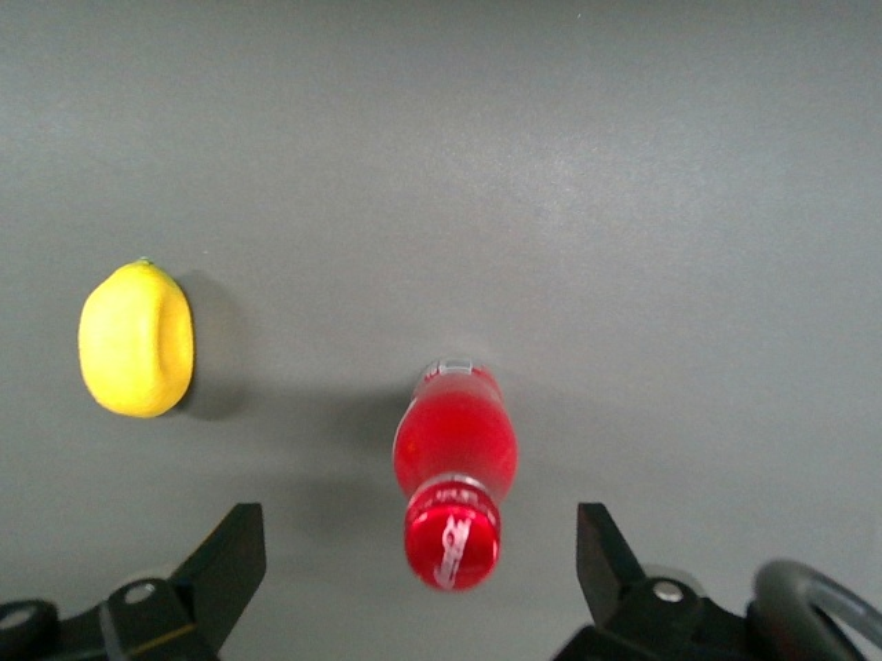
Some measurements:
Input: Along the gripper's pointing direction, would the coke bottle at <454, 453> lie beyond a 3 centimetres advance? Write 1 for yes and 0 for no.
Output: 0
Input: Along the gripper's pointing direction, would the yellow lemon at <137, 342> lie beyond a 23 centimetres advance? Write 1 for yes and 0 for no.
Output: 0
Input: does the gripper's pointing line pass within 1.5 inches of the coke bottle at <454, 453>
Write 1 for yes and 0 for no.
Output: 1
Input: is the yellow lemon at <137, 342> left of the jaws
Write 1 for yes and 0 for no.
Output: 1
